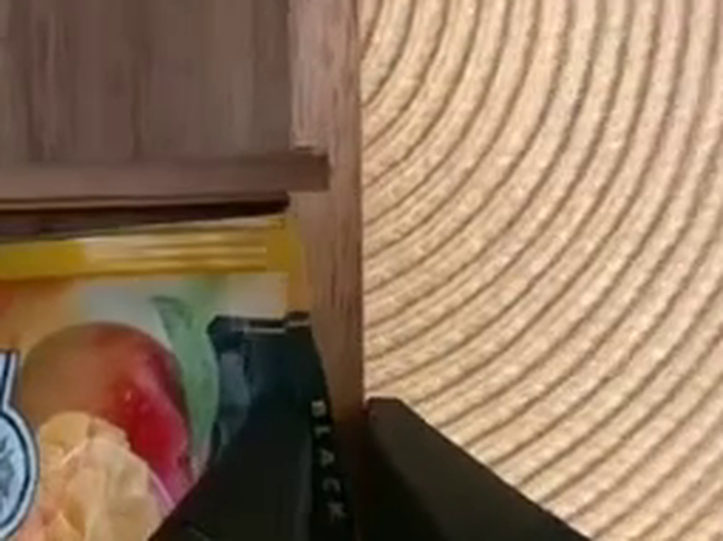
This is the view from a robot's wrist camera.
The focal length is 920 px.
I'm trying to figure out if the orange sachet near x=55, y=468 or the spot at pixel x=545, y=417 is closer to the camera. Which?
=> The orange sachet near x=55, y=468
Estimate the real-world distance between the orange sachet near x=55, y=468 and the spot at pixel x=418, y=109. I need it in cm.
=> 8.9 centimeters
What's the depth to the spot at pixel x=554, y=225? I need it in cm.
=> 17.0 centimeters
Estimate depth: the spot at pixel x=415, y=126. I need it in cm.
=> 16.6 centimeters
